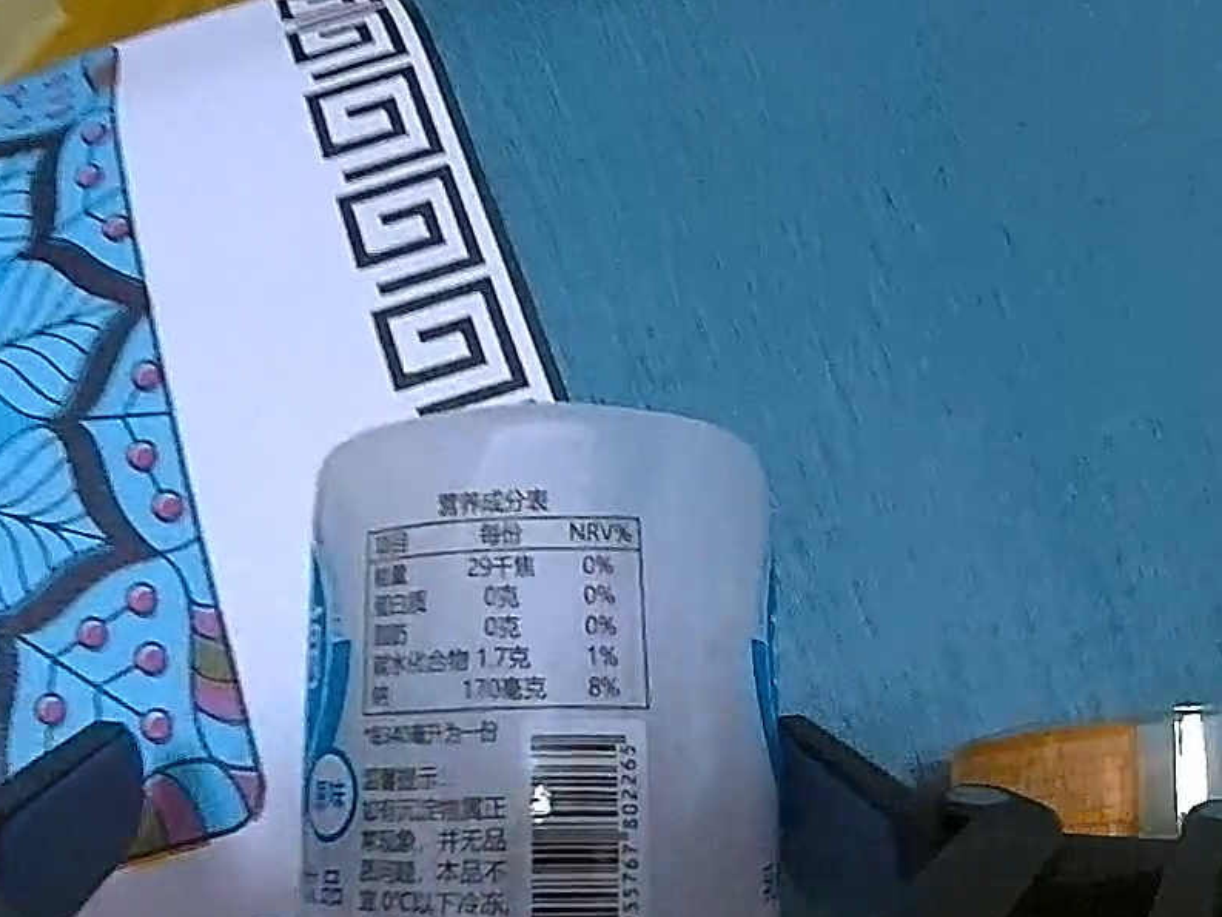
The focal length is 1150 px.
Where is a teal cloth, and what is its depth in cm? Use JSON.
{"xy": [1033, 210], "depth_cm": 19.9}
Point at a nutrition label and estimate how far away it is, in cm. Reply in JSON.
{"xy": [512, 614], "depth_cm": 11.9}
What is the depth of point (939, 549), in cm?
18.0
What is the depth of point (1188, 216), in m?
0.196
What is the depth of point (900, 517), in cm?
18.2
